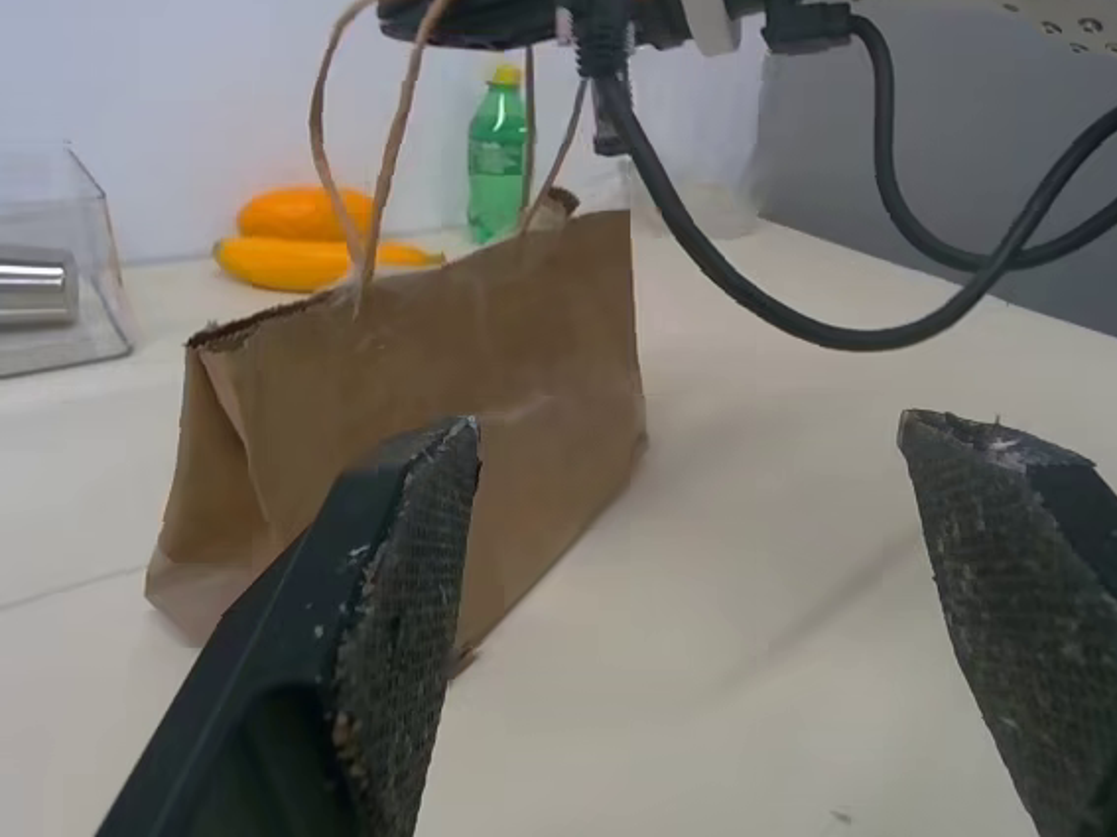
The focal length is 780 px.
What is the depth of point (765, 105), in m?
0.913
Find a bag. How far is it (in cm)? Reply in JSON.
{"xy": [515, 335], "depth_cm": 29.4}
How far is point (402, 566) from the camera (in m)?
0.071
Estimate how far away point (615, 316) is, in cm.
34.9
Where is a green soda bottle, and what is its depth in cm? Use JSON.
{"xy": [497, 132], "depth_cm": 68.0}
